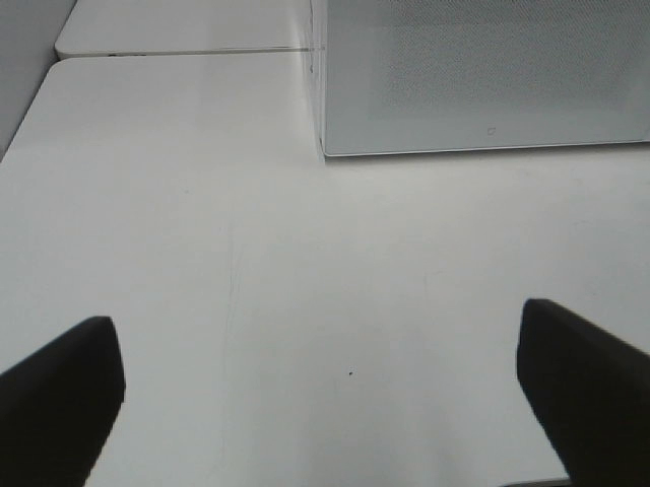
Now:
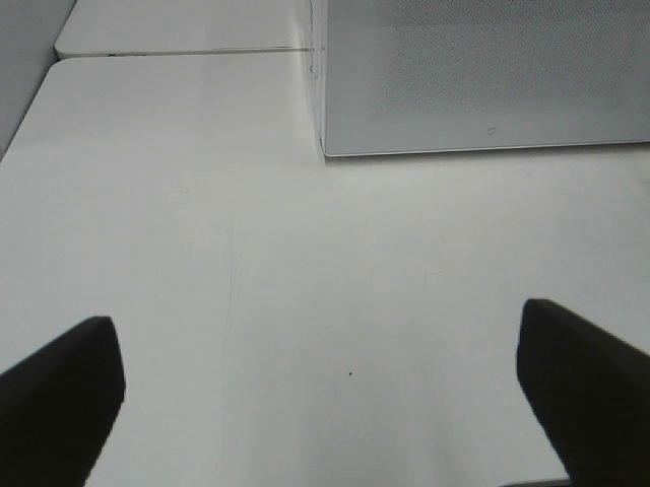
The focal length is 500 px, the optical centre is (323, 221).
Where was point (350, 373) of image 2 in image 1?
[350, 374]
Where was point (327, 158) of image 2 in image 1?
[327, 158]
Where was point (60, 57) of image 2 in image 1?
[60, 57]
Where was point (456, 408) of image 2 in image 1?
[456, 408]
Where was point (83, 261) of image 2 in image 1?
[83, 261]
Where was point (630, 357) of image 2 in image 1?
on the gripper
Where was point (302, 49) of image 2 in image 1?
[302, 49]
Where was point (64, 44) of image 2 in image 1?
[64, 44]
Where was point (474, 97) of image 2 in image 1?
[474, 97]
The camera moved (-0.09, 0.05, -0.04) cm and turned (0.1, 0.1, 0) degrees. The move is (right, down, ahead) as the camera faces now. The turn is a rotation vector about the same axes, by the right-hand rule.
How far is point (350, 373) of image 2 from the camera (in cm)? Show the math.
Match in image 1: (350, 374)
Lens distortion: small
With the camera's turn undone = (350, 374) rotated by (-0.1, -0.1, 0) degrees = (349, 375)
Disparity in y = 375 - 373 = 2 px, too small to triangulate
Depth ≈ 39.2 cm
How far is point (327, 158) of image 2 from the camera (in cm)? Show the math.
Match in image 1: (327, 158)
Lens distortion: small
With the camera's turn undone = (327, 158) rotated by (-0.1, -0.1, 0) degrees = (326, 159)
Disparity in x = 326 - 327 = -1 px, too small to triangulate
Depth ≈ 56.0 cm
